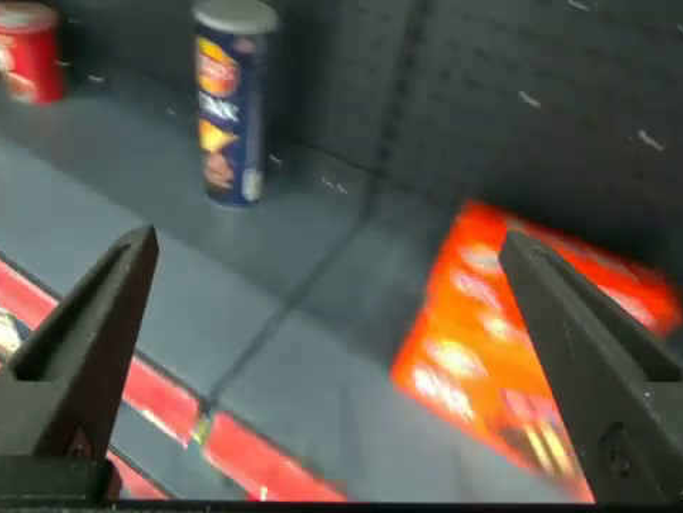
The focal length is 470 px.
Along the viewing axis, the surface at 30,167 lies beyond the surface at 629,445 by 43.0cm.
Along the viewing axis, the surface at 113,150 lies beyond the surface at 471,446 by 17.5cm.
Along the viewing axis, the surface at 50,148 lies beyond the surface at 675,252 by 10.8cm.
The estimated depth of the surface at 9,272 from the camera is 41.7cm.
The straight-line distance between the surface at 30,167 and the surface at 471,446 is 54.7cm.
